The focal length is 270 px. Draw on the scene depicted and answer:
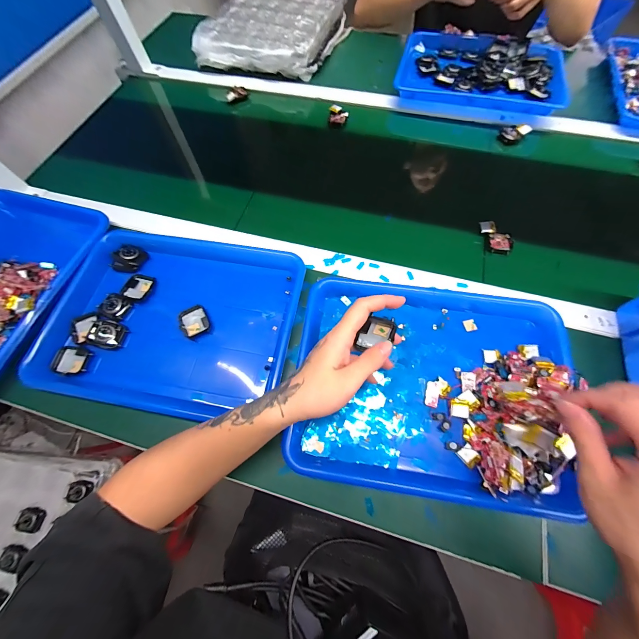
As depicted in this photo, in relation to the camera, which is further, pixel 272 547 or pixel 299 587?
pixel 272 547

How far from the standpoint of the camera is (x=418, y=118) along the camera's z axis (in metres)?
0.606

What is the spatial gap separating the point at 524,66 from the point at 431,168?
46.1cm

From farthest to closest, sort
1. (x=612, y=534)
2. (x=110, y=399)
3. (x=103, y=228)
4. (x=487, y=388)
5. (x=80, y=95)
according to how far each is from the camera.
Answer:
(x=80, y=95) > (x=103, y=228) > (x=110, y=399) > (x=487, y=388) > (x=612, y=534)

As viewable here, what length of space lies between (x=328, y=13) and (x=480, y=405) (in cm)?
87.4

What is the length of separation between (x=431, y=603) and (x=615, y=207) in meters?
1.640

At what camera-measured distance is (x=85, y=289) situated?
0.398 meters

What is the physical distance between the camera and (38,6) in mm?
1010

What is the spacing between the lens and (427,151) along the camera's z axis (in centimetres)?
97.3

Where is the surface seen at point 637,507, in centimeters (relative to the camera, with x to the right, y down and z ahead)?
(21.0, 12.4, 18.0)

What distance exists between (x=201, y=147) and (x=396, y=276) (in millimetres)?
837

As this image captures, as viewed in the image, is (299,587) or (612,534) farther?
(299,587)

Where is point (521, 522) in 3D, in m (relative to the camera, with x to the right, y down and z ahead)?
(0.222, 0.223, 0.299)

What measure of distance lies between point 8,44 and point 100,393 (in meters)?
1.455

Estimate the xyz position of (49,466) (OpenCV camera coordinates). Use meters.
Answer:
(-0.529, 0.288, 0.533)

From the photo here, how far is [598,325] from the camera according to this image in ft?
1.230

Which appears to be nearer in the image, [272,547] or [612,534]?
[612,534]

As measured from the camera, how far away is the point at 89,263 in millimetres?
409

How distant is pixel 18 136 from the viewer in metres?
0.970

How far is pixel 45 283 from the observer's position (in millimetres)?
394

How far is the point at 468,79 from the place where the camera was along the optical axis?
0.564m

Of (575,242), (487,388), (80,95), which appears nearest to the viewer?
(487,388)
